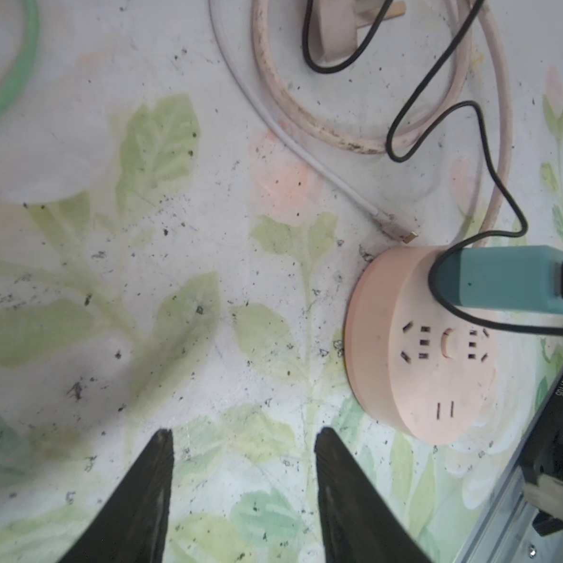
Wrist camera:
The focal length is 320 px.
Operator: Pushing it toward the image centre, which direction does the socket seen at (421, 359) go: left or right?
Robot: Left
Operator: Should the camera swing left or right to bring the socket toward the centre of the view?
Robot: Right
